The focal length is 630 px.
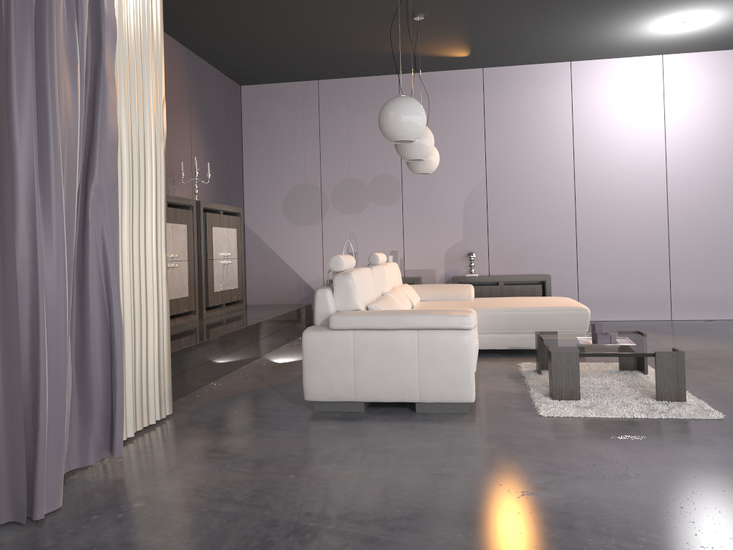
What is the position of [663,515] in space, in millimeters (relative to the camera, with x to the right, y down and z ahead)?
(952, 872, 2030)

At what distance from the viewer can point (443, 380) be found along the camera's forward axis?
3342mm

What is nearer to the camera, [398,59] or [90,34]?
[90,34]

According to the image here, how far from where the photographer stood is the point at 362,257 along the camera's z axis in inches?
304

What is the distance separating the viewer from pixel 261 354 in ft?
17.8

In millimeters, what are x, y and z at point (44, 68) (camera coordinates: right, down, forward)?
(-1145, -622, 2252)

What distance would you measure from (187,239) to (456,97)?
3.76 metres

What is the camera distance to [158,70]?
3468mm

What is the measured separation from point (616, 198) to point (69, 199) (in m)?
6.27

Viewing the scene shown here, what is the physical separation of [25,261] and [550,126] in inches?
249

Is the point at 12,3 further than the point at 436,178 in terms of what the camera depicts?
No

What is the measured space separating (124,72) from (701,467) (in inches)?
121

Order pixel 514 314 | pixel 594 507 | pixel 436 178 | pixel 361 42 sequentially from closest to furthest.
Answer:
pixel 594 507, pixel 514 314, pixel 361 42, pixel 436 178

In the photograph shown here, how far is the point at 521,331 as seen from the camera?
5.05 meters

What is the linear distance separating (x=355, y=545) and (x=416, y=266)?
5.79 meters

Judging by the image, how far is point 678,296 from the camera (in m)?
7.12

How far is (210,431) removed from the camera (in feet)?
10.3

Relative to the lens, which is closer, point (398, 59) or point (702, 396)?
point (702, 396)

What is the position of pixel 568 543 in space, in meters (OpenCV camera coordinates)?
(0.59, 0.88, 1.86)

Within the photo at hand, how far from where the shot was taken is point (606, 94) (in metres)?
7.26

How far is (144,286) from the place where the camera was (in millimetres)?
3228

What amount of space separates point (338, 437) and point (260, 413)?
673mm

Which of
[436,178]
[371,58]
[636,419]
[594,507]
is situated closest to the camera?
[594,507]
